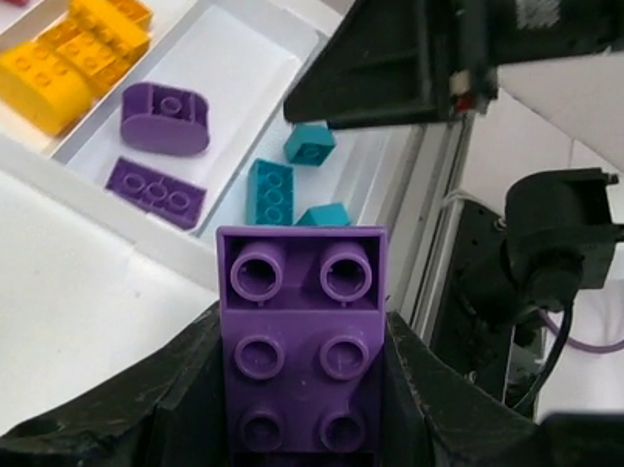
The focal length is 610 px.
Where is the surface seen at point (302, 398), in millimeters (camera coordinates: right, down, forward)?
(-2, 33, 122)

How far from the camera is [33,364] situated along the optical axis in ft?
1.167

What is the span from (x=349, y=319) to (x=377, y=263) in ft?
0.042

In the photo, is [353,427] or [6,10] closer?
[353,427]

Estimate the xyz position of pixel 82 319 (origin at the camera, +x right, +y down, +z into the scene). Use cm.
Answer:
(-14.2, 5.4, 38.0)

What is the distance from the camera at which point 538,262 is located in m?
0.419

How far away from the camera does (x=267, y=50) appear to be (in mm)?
568

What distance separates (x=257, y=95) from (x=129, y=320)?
238 millimetres

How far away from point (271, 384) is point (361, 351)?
0.019 metres

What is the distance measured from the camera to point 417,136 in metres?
0.633

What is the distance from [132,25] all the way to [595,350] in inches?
19.59

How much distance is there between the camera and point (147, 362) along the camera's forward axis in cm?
10.4

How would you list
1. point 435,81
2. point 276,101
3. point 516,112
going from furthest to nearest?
point 516,112 → point 276,101 → point 435,81

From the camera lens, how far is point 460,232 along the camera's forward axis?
55.3cm

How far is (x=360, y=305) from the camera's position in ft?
0.395

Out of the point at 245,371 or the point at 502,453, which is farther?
the point at 245,371

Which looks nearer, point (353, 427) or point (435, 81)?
point (353, 427)

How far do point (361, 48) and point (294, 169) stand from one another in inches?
9.13

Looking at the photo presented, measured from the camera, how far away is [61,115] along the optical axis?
41.0 centimetres

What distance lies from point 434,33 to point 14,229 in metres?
0.284

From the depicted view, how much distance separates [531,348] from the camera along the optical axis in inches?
20.76

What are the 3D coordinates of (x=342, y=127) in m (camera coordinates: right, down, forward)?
(0.018, -0.062, 0.360)

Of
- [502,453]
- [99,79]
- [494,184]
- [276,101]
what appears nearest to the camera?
[502,453]
